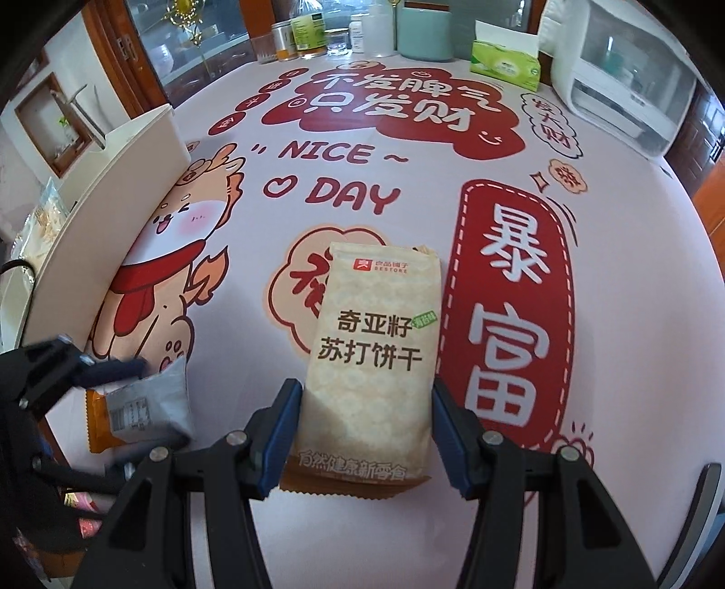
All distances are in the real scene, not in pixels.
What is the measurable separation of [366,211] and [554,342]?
15.7 cm

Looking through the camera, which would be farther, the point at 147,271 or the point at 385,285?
the point at 147,271

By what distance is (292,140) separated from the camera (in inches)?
9.53

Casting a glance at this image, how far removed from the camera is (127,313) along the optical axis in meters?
0.17

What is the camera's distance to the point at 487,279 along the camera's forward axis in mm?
163

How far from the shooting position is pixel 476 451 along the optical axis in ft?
0.23

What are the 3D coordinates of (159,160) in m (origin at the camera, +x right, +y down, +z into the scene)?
(-0.212, -0.157, 0.196)

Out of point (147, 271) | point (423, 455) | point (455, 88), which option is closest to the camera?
point (423, 455)

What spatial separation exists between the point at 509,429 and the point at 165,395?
0.648ft

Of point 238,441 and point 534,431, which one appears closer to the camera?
point 238,441

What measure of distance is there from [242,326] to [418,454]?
126 mm

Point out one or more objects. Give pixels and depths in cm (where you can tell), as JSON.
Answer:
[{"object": "teal container", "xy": [426, 32]}, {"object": "pink printed cloth", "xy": [362, 150], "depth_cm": 22.3}, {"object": "white storage bin", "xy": [118, 181]}, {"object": "white appliance", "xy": [625, 86]}, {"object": "green tissue box", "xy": [505, 63]}, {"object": "beige cracker packet", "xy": [375, 354], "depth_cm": 11.6}]

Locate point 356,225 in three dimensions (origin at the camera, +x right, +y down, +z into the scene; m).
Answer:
(-0.005, -0.060, 0.186)

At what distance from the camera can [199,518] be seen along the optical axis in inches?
4.46

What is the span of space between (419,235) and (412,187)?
49 mm

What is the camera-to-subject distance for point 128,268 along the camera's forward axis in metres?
0.20

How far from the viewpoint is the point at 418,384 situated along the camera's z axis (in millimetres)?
110

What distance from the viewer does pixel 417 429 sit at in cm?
10.2
